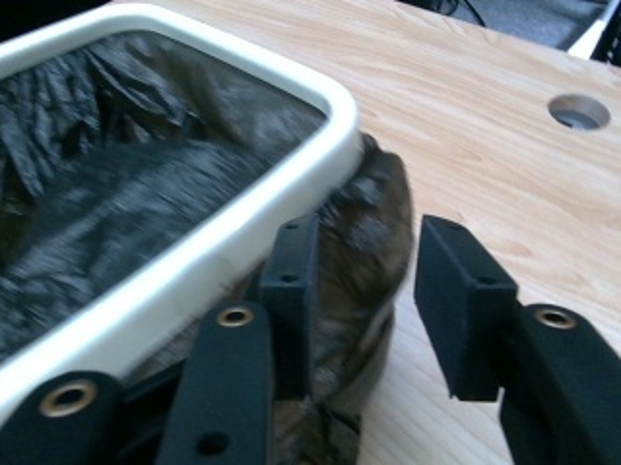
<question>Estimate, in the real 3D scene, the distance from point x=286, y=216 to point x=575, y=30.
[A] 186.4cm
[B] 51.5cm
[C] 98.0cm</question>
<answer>[A] 186.4cm</answer>
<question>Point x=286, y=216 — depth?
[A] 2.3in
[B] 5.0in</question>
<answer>[B] 5.0in</answer>
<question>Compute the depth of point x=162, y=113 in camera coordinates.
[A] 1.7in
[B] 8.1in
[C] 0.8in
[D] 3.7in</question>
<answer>[B] 8.1in</answer>
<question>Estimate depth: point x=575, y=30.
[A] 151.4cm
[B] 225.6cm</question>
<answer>[A] 151.4cm</answer>
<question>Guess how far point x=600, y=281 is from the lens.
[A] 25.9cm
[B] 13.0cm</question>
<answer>[A] 25.9cm</answer>
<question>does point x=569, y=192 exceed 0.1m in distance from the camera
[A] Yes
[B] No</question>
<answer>[A] Yes</answer>
